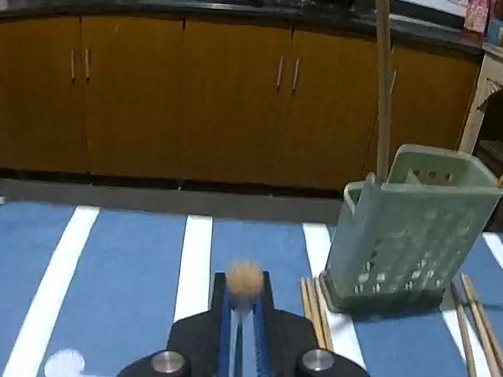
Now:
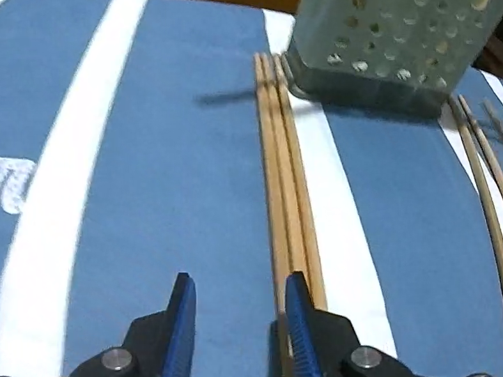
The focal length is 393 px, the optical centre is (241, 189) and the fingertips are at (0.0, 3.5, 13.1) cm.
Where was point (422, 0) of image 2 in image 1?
[419, 242]
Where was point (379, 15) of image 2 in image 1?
[388, 258]
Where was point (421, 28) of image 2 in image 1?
[420, 257]
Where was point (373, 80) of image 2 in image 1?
[387, 295]
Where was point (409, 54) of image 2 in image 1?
[412, 273]
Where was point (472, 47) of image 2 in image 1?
[461, 253]
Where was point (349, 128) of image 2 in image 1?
[370, 332]
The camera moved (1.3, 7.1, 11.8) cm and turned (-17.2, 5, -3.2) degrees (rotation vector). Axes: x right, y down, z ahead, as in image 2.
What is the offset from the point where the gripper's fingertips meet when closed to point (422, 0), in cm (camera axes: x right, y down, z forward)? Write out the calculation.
Match in image 1: (419, 242)
Lens distortion: too large to triangulate
Estimated depth ≈ 20.1 cm
Right of the camera ≈ 11.0 cm
Down from the camera ≈ -11.5 cm
From the fingertips = (right, down, depth) − fingertips = (11.0, -11.5, 20.1) − (0.0, 3.5, 13.1) = (11.0, -15.0, 7.0) cm
Between the fingers? no
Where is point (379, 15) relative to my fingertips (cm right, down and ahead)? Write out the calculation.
Match in image 1: (388, 258)
Lens distortion: too large to triangulate
Estimated depth ≈ 20.8 cm
Right of the camera ≈ 8.2 cm
Down from the camera ≈ -10.4 cm
From the fingertips = (right, down, depth) − fingertips = (8.2, -10.4, 20.8) − (0.0, 3.5, 13.1) = (8.2, -13.9, 7.7) cm
Between the fingers? no
